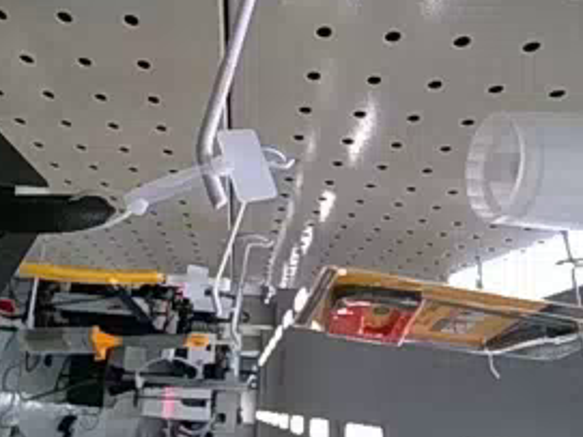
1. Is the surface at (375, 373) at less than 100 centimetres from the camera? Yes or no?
No
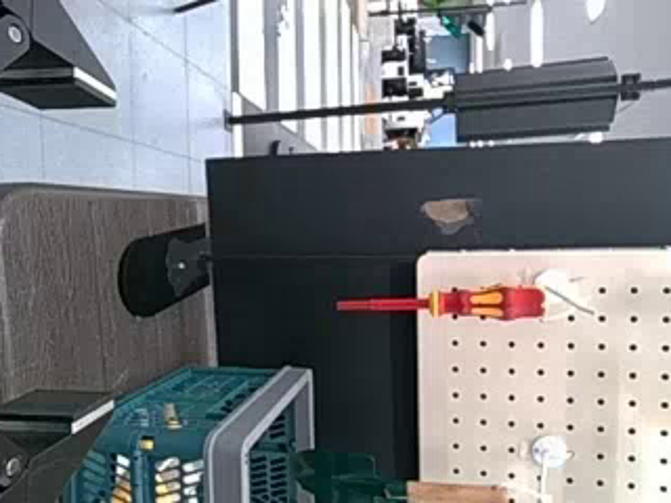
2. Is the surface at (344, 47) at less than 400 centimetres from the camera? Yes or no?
No
